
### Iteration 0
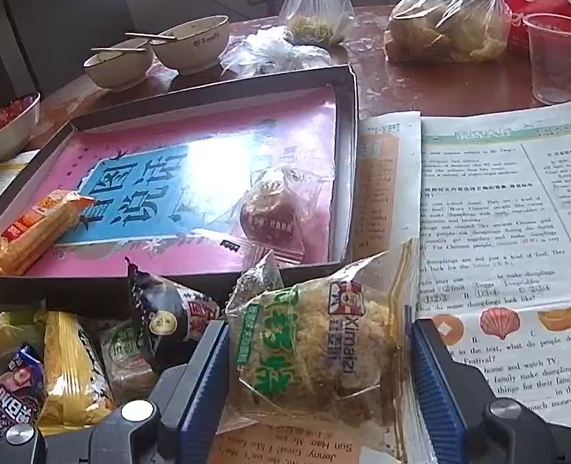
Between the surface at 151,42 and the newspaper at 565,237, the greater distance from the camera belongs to the surface at 151,42.
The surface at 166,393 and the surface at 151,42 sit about 55 centimeters from each other.

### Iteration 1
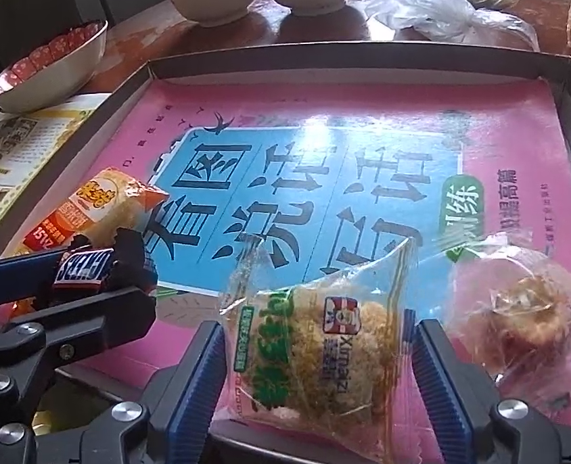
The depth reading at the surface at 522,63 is 20 centimeters.
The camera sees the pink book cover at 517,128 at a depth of 19 centimeters.

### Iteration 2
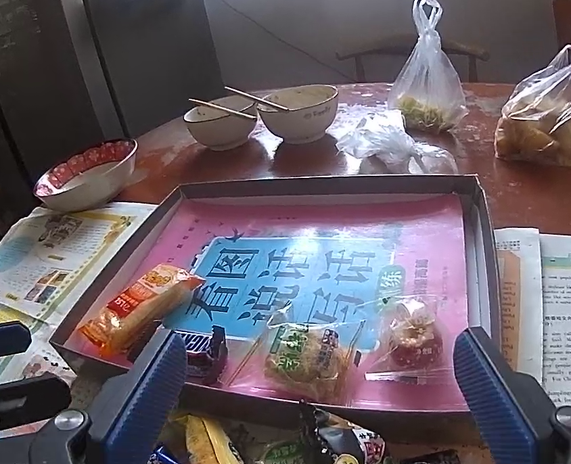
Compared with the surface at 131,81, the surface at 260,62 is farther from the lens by 37 centimeters.

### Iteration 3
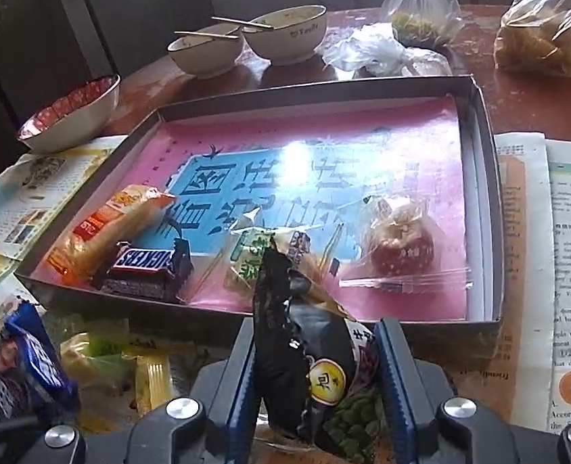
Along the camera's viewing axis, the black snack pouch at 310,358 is 9 centimeters out.
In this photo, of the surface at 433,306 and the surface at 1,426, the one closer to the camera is the surface at 1,426.
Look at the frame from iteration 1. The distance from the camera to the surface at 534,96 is 20 centimeters.
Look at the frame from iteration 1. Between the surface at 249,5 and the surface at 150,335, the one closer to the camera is the surface at 150,335.
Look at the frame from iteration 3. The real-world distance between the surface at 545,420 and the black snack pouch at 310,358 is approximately 13 centimeters.
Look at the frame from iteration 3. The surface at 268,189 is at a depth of 29 centimeters.
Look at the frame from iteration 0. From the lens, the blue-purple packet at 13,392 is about 17 centimeters away.
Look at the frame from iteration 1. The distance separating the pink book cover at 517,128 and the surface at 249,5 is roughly 36 centimeters.
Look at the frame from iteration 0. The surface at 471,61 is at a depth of 39 centimeters.
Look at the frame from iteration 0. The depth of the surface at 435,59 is 40 centimeters.
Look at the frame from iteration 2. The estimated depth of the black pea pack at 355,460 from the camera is 15 centimeters.
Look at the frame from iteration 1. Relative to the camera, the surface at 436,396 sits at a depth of 9 centimeters.
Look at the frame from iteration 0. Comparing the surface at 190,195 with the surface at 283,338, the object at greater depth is the surface at 190,195.
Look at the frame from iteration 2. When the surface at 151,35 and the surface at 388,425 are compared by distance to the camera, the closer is the surface at 388,425.
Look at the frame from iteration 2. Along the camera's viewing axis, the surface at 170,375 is 11 centimeters out.
